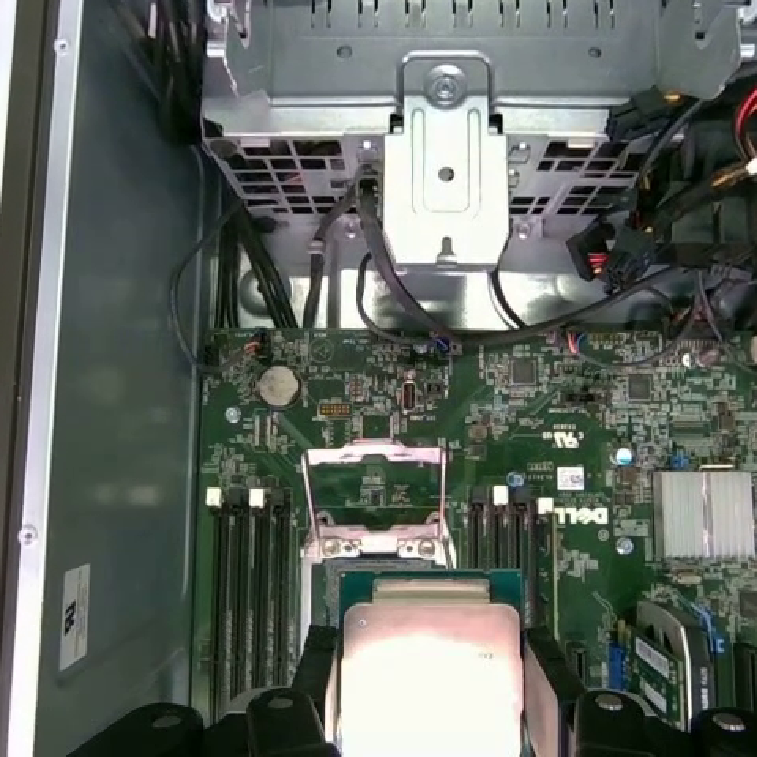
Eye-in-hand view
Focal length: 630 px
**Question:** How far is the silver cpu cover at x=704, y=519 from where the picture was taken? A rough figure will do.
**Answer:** approx. 30 centimetres

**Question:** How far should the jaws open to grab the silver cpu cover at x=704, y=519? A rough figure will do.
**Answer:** approx. 4 centimetres

